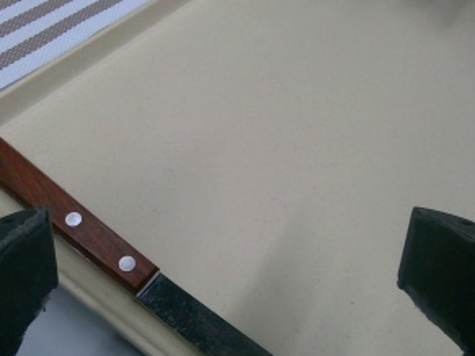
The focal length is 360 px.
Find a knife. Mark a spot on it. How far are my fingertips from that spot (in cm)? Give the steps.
Where the fingertips would meet: at (226, 219), depth ≈ 11.4 cm
Knife: at (95, 237), depth ≈ 13.2 cm
Forward = object depth − fingertip depth = 13.2 − 11.4 = 1.8 cm
Right of the fingertips ≈ -4.7 cm
Down from the fingertips ≈ 0.8 cm
Distance = √(forward² + right² + down²) = √(1.8² + (-4.7)² + 0.8²) = 5.1 cm
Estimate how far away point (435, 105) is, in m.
0.216
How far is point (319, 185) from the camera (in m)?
0.171
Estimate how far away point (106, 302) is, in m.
0.128
